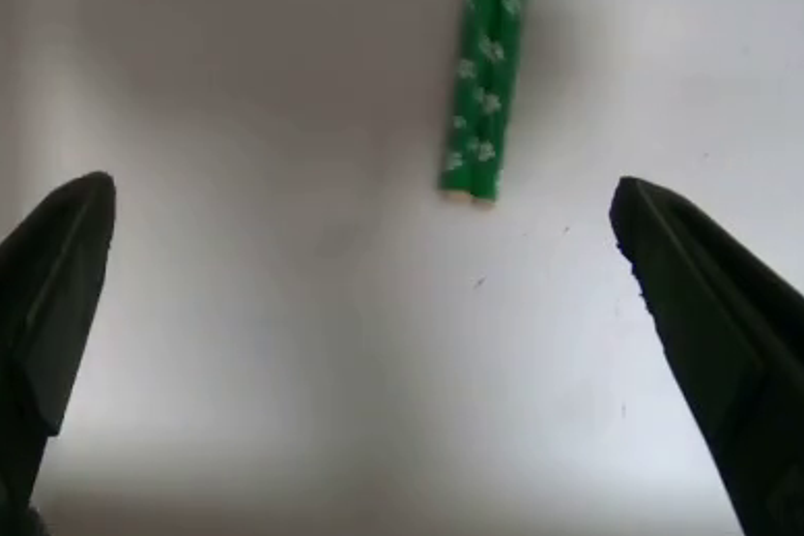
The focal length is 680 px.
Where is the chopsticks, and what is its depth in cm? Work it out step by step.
Location: (492, 85)
Opposite edges: (463, 13), (522, 22)
Span in the image = sqrt((522 - 463)^2 + (22 - 13)^2) = 60 px
Actual span ≈ 1.6 cm
Depth = focal length * actual span / span in the image = 680 * 1.6 / 60 = 18.1 cm
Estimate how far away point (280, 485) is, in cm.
21.0
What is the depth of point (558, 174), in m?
0.187
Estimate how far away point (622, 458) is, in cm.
20.2
